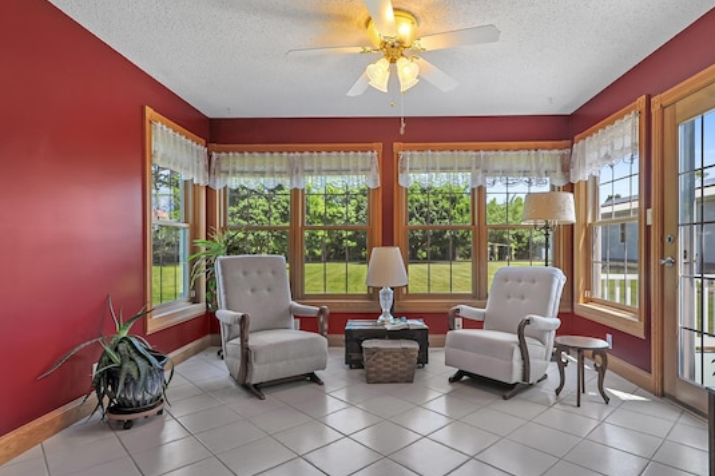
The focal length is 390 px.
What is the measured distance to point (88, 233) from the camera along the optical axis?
2.69 m

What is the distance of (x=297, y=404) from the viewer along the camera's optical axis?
2.69 metres

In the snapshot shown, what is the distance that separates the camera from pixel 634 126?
9.66ft

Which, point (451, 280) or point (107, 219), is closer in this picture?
point (107, 219)

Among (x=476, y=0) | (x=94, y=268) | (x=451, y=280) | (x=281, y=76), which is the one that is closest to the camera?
(x=476, y=0)

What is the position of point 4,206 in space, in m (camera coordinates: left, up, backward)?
(1.83, 0.16, -2.12)

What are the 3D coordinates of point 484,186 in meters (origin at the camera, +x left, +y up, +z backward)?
(-1.41, 0.57, -4.20)

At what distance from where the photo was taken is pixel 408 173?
421 cm

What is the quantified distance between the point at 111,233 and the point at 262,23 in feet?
6.00

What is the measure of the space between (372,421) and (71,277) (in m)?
2.10

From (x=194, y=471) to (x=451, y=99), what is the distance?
353cm

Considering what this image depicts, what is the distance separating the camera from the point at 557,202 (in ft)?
10.4

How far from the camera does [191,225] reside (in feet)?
13.8

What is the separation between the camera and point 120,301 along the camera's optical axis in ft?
9.88

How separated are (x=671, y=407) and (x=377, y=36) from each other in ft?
10.3

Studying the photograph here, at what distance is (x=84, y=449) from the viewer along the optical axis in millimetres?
2171

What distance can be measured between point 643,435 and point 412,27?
2787 mm

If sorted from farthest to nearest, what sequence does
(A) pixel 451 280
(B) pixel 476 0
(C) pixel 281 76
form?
(A) pixel 451 280
(C) pixel 281 76
(B) pixel 476 0

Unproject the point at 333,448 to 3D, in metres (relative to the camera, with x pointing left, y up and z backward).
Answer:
(0.12, -1.13, -2.08)

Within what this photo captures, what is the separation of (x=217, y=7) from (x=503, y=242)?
11.2 ft

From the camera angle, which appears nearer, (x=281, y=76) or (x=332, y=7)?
(x=332, y=7)

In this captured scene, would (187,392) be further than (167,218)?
No

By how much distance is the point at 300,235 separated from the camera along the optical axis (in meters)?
4.43
